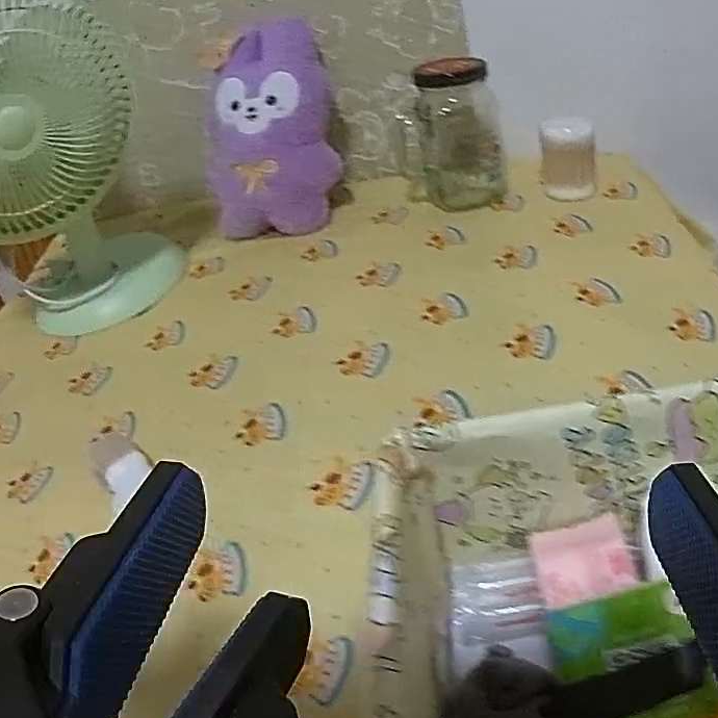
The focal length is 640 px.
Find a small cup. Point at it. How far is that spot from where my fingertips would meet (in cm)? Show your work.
Where the fingertips would meet: at (430, 476), depth ~ 12.9 cm
Small cup: at (568, 161), depth ~ 60.5 cm
Ahead = object depth - fingertip depth = 60.5 - 12.9 = 47.6 cm
Right of the fingertips ~ 13.9 cm
Down from the fingertips ~ -17.1 cm
Total distance = sqrt(ahead**2 + right**2 + down**2) = sqrt(47.6**2 + 13.9**2 + (-17.1)**2) = 52.5 cm
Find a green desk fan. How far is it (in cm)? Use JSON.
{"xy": [35, 146], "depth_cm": 41.6}
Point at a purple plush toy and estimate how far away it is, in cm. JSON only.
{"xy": [270, 135], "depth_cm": 59.8}
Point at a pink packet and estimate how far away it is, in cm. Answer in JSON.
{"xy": [582, 562], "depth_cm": 24.0}
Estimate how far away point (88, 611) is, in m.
0.068
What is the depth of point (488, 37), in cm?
65.5
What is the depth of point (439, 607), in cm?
24.1
